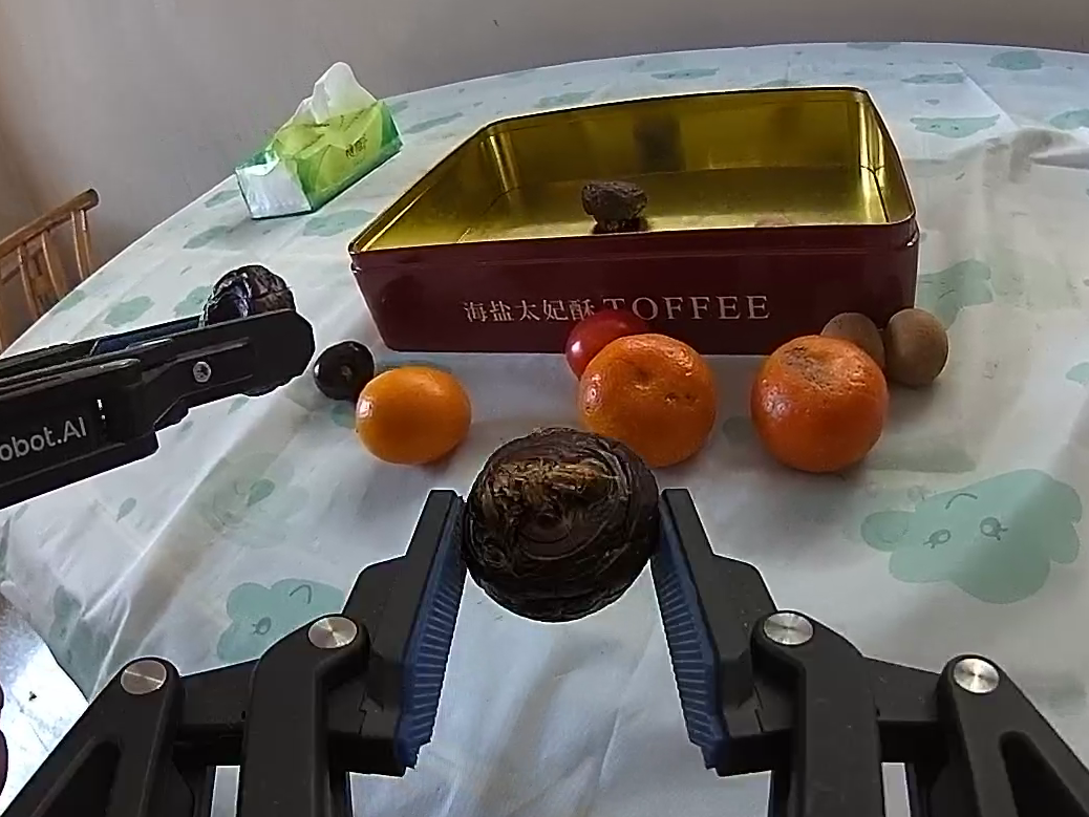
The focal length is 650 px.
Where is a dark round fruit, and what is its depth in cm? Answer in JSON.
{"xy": [563, 522], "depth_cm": 10.6}
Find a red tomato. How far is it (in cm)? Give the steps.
Position in the image: (581, 334)
Edges: (567, 357), (631, 313)
Span in the image = √((631 - 567)² + (357 - 313)²) = 78 px
True span ≈ 2.7 cm
Distance from the camera = focal length × true span / span in the image = 650 × 2.7 / 78 = 22.5 cm
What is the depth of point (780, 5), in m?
0.679
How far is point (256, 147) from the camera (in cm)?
122.5
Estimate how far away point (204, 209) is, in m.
0.647
